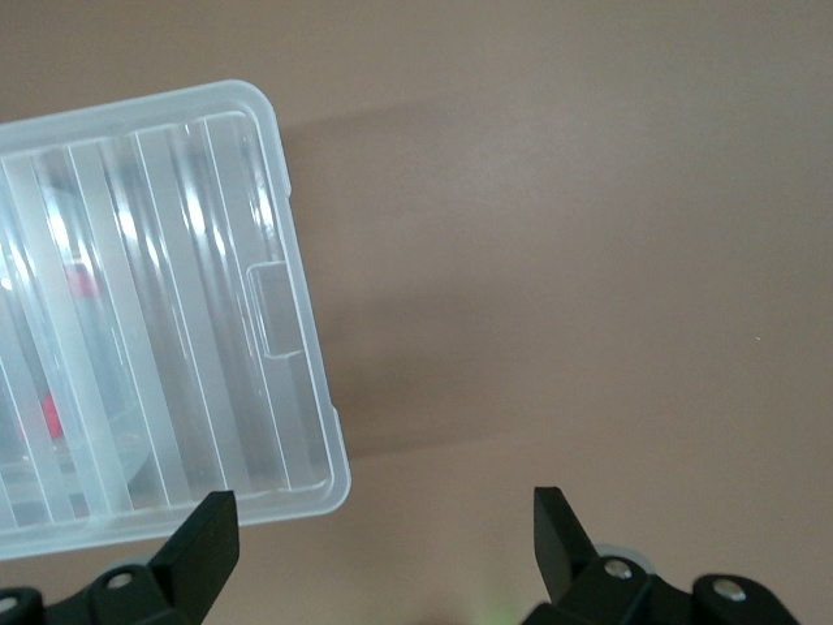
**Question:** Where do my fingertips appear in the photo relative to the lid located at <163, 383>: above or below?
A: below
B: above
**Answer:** A: below

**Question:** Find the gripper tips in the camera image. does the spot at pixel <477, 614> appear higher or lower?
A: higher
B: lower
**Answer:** B: lower

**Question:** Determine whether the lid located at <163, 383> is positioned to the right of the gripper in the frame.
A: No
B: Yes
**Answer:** A: No

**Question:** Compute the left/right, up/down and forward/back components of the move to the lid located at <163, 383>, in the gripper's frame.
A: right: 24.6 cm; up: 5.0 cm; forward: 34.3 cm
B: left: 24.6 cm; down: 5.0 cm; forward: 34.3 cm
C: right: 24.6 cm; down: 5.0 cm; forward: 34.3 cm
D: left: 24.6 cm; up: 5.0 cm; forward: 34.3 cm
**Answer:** B: left: 24.6 cm; down: 5.0 cm; forward: 34.3 cm

